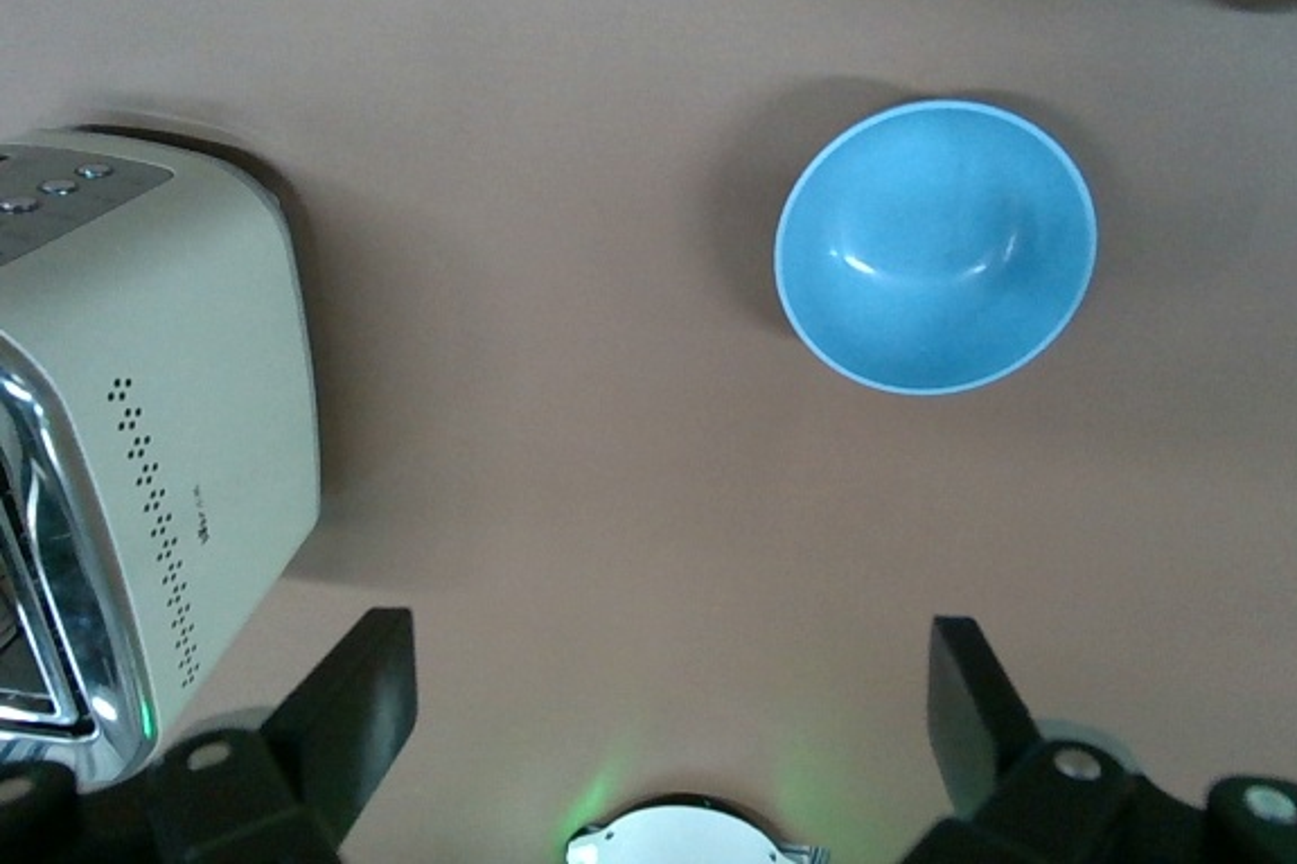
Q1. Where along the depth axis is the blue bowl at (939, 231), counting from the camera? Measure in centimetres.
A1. Somewhere near 41.6cm.

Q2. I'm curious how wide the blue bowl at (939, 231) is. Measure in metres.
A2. It measures about 0.133m.

